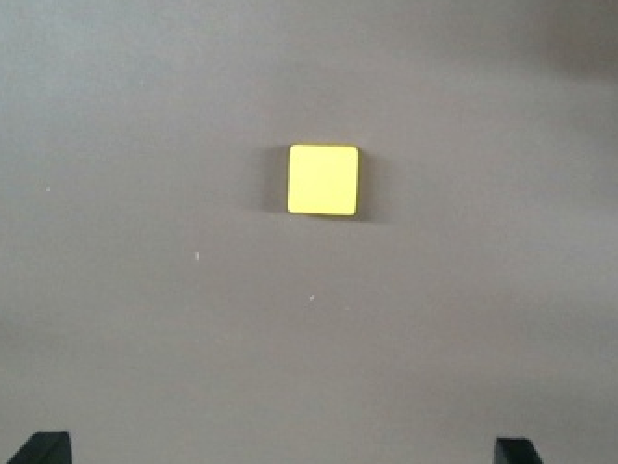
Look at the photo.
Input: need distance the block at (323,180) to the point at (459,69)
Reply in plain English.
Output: Straight-line distance, the block at (323,180) to the point at (459,69): 14.3 cm.
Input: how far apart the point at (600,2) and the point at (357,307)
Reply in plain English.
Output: From the point at (600,2) to the point at (357,307) it is 30.6 cm.
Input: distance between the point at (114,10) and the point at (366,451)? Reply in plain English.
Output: The straight-line distance between the point at (114,10) and the point at (366,451) is 41.1 cm.
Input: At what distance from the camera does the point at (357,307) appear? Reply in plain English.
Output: Along the camera's viewing axis, the point at (357,307) is 58.5 cm out.
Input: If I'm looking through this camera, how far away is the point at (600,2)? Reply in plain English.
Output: Along the camera's viewing axis, the point at (600,2) is 53.8 cm out.
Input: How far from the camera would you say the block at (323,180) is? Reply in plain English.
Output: The depth at the block at (323,180) is 52.2 cm.
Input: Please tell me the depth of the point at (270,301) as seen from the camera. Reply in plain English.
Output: The z-distance from the camera to the point at (270,301) is 58.8 cm.
